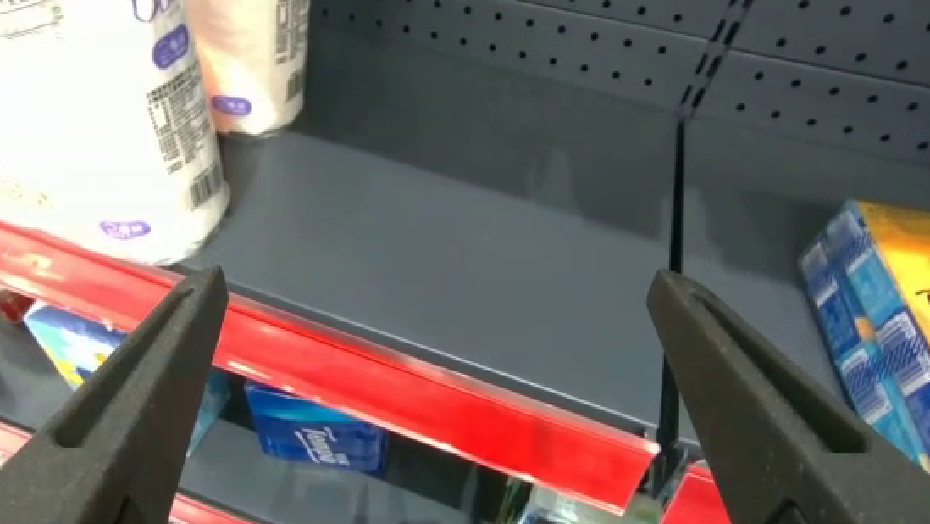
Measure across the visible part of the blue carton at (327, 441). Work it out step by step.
Actual size ≈ 15.7 cm
Edges: (252, 414), (383, 462)
Size in pixels = √((383 - 252)² + (462 - 414)²) = 140 px
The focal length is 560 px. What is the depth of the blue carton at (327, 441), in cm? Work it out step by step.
Distance = focal length · actual size / size in pixels = 560 · 15.7 / 140 = 62.8 cm
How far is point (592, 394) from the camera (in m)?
0.267
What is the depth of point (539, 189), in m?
0.364
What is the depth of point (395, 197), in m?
0.349
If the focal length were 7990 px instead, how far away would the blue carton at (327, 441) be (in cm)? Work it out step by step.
Distance = focal length · actual size / size in pixels = 7990 · 15.7 / 140 = 896.0 cm
